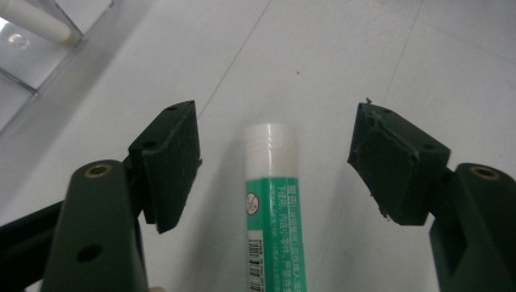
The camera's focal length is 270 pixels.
breadth of the white cap @ 271,142: 24 millimeters
straight-line distance the glue stick @ 274,236 to the white cap @ 271,142: 41 millimeters
the white cap @ 271,142 depth from viewpoint: 123 millimeters
